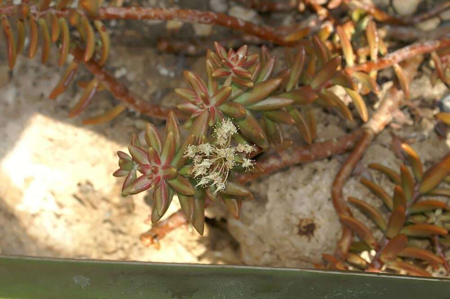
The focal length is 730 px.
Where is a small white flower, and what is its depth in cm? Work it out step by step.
Position in the image: (218, 157)
Edge pixels: (197, 185), (236, 128)
Size in the image = √((236 - 197)² + (185 - 128)²) = 69 px
Actual size ≈ 4.0 cm
Distance from the camera = focal length × actual size / size in the image = 730 × 4.0 / 69 = 42.3 cm
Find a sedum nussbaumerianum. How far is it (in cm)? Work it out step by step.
Position in the image: (186, 167)
Edge pixels: (119, 166), (252, 166)
Size in the image = 252 - 119 = 133 px
Actual size ≈ 7.9 cm
Distance from the camera = focal length × actual size / size in the image = 730 × 7.9 / 133 = 43.4 cm
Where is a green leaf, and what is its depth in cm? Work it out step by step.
Position in the image: (271, 104)
Edge pixels: (247, 108), (293, 100)
Size in the image = √((293 - 247)² + (108 - 100)²) = 47 px
Actual size ≈ 3.0 cm
Distance from the camera = focal length × actual size / size in the image = 730 × 3.0 / 47 = 46.6 cm
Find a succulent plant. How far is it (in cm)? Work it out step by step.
Position in the image: (266, 92)
Edge pixels: (179, 95), (355, 85)
Size in the image = √((355 - 179)² + (95 - 85)²) = 176 px
Actual size ≈ 11.4 cm
Distance from the camera = focal length × actual size / size in the image = 730 × 11.4 / 176 = 47.3 cm
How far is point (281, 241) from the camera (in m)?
0.58
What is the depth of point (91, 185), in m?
0.62
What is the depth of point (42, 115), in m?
0.63
